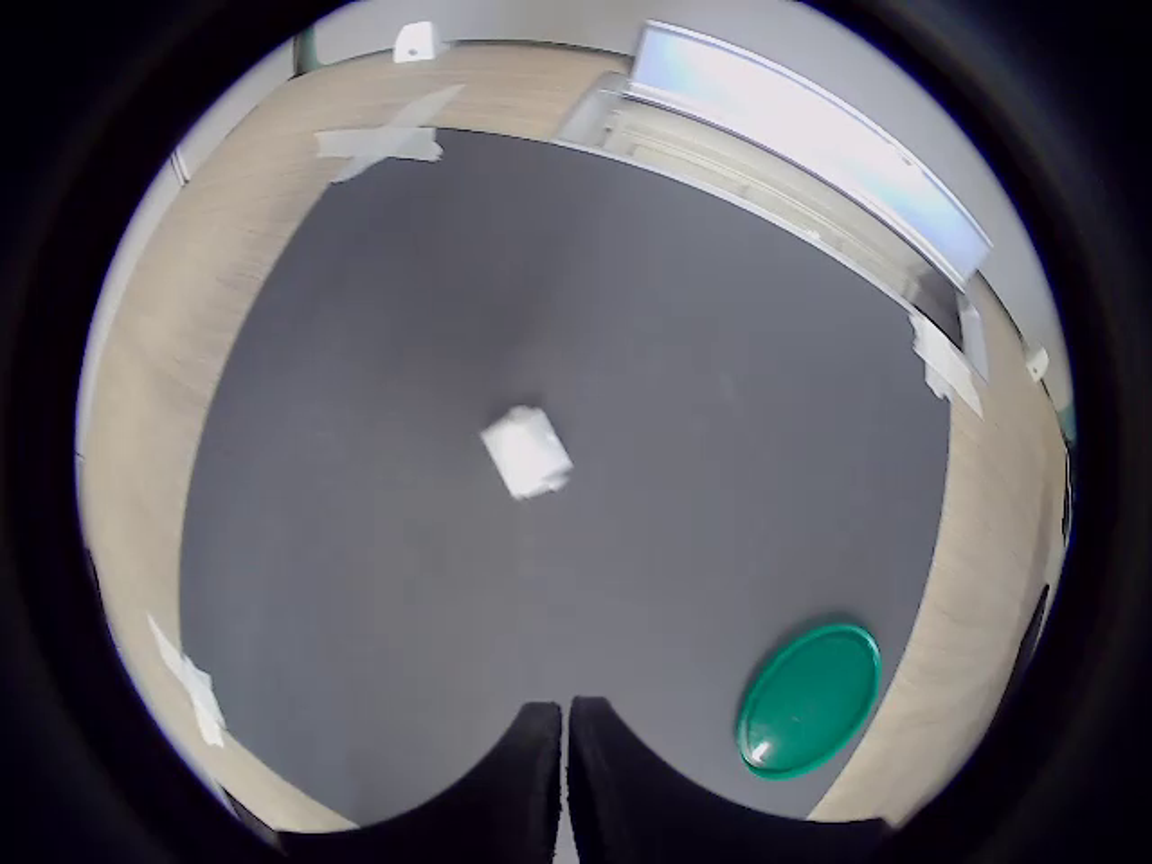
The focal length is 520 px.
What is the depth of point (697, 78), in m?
0.228
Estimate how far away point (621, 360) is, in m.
0.204
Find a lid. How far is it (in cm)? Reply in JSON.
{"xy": [807, 697], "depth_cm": 18.0}
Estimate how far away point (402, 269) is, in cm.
20.4
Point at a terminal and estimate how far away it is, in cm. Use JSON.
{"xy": [526, 454], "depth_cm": 18.4}
